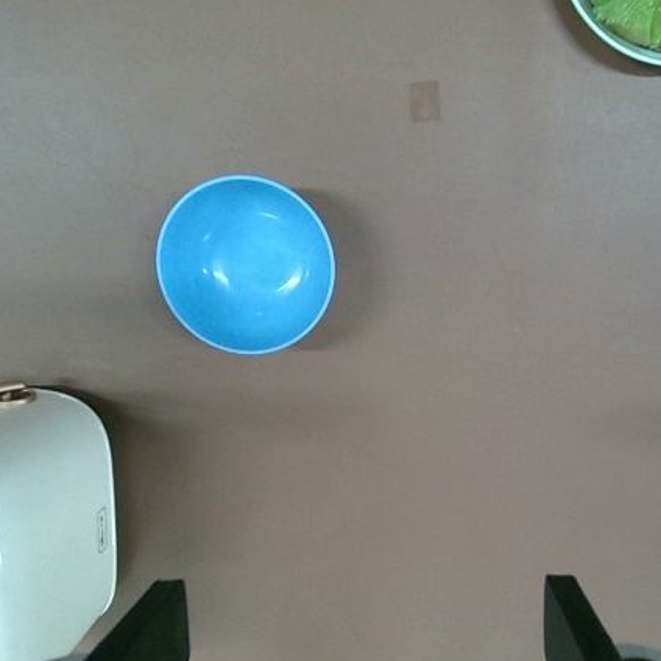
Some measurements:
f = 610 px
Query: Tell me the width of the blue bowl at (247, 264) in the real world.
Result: 13.5 cm
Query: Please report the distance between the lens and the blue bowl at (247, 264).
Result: 49.5 cm
